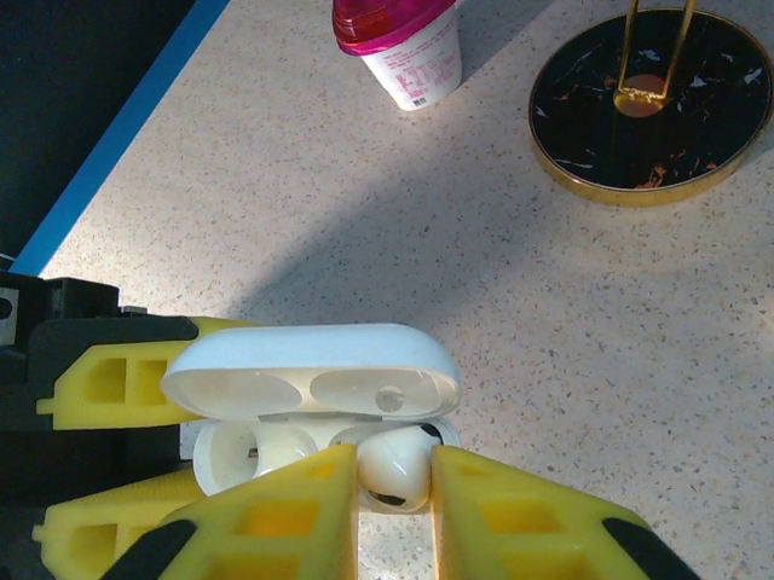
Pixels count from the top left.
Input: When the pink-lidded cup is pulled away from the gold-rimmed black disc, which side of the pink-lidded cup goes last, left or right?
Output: Right
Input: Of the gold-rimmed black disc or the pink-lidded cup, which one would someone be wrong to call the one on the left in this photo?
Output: The gold-rimmed black disc
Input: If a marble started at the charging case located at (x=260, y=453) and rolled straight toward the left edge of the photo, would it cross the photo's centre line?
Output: No
